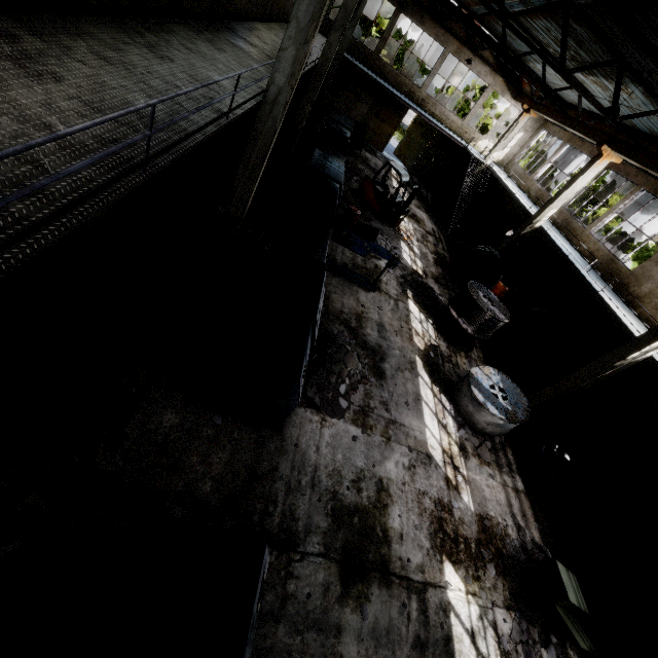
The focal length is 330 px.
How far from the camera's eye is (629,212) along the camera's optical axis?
79438 mm

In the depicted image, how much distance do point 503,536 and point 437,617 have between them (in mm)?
3018

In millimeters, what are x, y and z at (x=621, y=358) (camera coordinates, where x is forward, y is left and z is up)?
(10305, -9162, -918)

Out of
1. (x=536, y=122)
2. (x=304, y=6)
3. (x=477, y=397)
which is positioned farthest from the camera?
(x=536, y=122)

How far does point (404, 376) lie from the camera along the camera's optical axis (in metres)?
10.0

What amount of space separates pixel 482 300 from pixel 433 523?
26.8 ft

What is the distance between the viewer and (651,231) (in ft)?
260

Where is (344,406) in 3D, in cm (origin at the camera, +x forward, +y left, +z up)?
(811, -39, -191)

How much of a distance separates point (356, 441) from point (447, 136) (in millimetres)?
24583

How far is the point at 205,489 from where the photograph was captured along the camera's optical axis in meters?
5.47

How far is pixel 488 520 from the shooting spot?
812 cm

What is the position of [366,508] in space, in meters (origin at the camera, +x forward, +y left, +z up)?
(6.70, -0.76, -3.65)

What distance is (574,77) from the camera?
677 inches

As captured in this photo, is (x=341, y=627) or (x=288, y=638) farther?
(x=341, y=627)

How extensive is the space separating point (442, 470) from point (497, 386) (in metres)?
3.61

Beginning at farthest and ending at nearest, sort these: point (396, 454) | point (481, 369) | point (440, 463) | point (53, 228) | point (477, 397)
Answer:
point (481, 369)
point (477, 397)
point (440, 463)
point (396, 454)
point (53, 228)

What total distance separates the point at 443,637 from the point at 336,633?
2203 millimetres

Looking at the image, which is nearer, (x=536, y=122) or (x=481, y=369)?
(x=481, y=369)

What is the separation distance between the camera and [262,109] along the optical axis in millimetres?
6664

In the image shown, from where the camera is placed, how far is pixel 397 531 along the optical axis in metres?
6.73

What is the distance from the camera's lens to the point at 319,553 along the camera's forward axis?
5727 millimetres

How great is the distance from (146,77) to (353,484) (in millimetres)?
7820

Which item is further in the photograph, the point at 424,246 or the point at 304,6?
the point at 424,246
